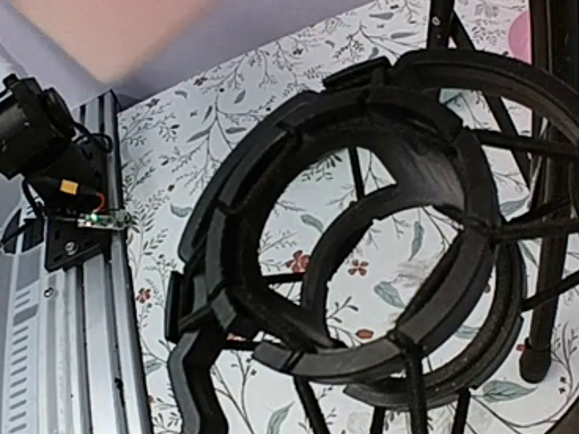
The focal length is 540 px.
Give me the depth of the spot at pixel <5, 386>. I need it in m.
0.388 m
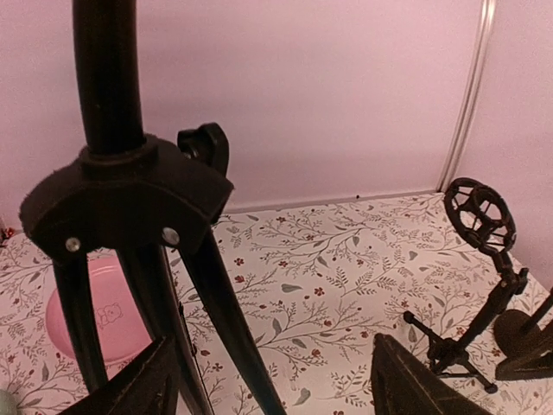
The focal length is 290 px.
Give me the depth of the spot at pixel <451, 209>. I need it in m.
0.256 m
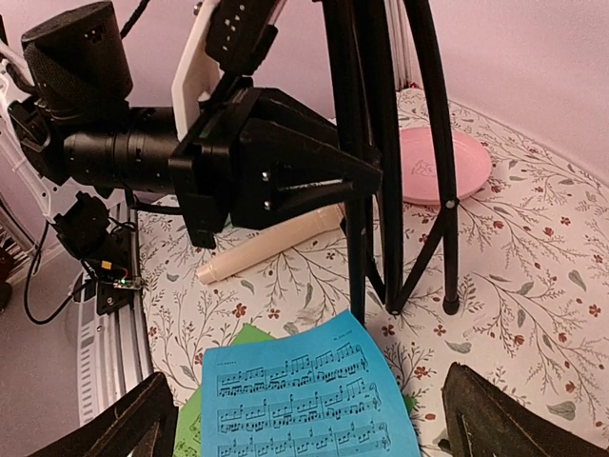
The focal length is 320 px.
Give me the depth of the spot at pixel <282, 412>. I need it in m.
0.281 m
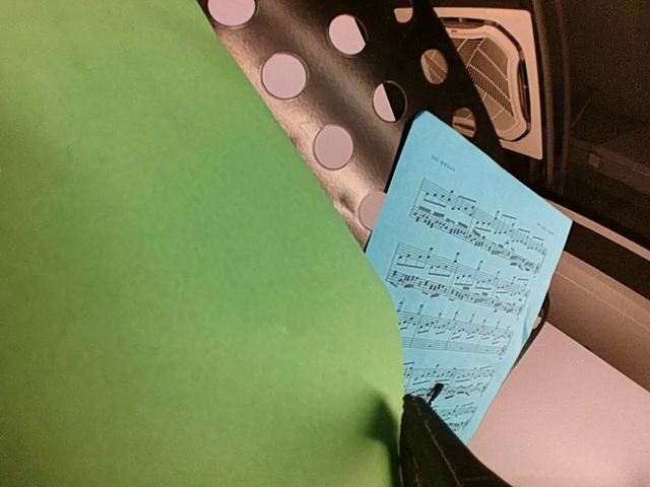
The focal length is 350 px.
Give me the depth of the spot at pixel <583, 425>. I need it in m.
0.582 m
